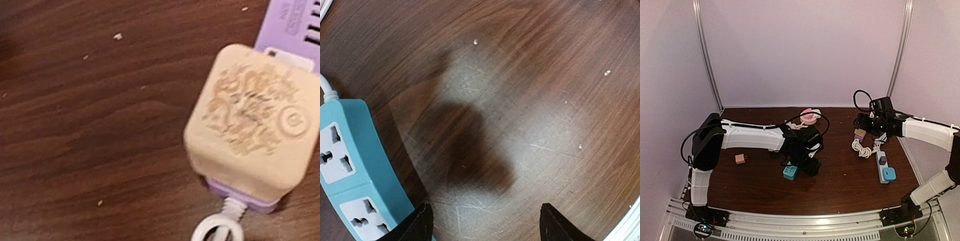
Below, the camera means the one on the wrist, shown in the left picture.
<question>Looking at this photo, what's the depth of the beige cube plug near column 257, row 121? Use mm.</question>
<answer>about 162 millimetres</answer>
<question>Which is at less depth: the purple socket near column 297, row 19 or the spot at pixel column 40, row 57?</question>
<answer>the purple socket near column 297, row 19</answer>
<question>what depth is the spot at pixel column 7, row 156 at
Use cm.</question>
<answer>about 29 centimetres</answer>
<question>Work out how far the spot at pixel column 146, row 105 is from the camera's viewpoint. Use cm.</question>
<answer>about 28 centimetres</answer>
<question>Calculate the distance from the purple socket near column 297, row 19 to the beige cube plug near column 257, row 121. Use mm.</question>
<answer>about 117 millimetres</answer>
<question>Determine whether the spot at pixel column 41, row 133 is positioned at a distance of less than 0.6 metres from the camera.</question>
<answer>yes</answer>
